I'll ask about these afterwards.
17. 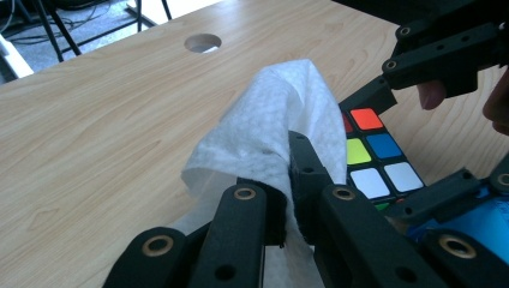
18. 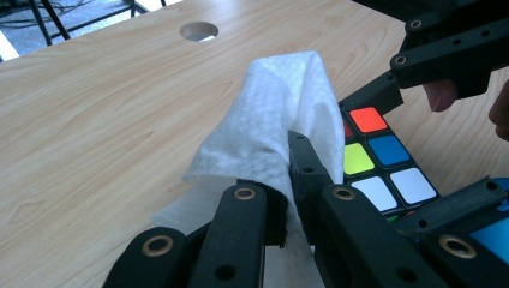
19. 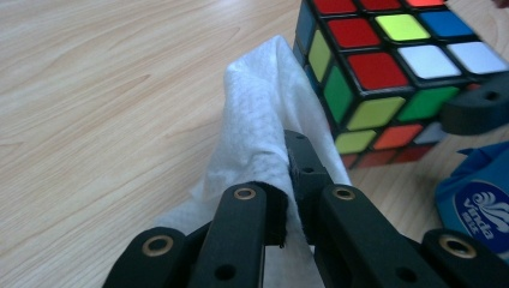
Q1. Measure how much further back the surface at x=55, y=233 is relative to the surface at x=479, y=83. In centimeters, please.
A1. 5.3

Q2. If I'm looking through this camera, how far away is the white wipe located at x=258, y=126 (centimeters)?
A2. 9.1

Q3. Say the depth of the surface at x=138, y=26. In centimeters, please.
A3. 23.4

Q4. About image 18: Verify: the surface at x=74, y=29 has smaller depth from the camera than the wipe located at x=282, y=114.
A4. no

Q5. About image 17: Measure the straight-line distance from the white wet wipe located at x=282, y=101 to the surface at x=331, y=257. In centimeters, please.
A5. 5.9

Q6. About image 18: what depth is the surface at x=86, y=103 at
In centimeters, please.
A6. 24.5

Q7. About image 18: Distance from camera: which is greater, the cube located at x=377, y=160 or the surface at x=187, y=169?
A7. surface at x=187, y=169

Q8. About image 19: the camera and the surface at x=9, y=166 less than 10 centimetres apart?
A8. no

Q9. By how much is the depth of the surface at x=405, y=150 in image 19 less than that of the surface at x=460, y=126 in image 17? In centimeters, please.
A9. 15.1

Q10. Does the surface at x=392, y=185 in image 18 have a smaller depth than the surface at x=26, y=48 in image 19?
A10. yes

